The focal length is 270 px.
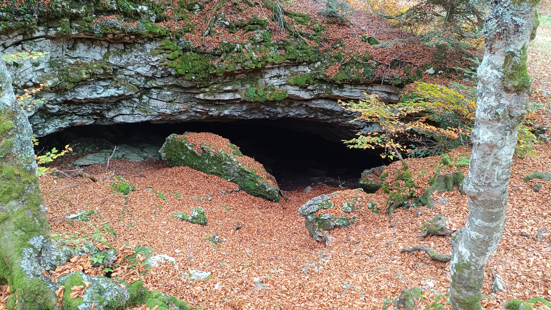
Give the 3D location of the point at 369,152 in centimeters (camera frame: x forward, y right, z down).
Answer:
(1493, 517, -14)

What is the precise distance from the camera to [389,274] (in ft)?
14.8

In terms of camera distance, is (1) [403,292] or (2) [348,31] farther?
(2) [348,31]

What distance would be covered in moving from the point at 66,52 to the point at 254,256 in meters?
7.81

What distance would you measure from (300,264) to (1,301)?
4.46 meters

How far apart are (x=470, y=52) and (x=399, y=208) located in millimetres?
6107

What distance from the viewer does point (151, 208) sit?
6.69 m

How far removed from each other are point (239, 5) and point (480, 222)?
967 cm

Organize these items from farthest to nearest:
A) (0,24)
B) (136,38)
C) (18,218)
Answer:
1. (136,38)
2. (0,24)
3. (18,218)

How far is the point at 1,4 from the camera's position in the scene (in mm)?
6414

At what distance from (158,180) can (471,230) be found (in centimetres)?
823

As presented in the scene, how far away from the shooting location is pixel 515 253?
13.6 feet

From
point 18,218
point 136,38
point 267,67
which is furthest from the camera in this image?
point 267,67

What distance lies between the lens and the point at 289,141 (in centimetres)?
1756

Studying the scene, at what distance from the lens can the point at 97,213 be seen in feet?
18.5

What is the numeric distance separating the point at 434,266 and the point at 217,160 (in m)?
7.01

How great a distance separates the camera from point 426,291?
12.8 feet

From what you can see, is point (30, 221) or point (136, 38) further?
point (136, 38)

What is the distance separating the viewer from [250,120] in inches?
615

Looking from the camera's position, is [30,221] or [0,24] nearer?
[30,221]

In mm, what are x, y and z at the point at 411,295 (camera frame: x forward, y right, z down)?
(3840, 1927, 1996)

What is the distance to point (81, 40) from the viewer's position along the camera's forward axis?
7844 millimetres

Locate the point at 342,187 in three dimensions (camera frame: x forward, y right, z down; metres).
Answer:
(11.75, 2.89, 1.40)
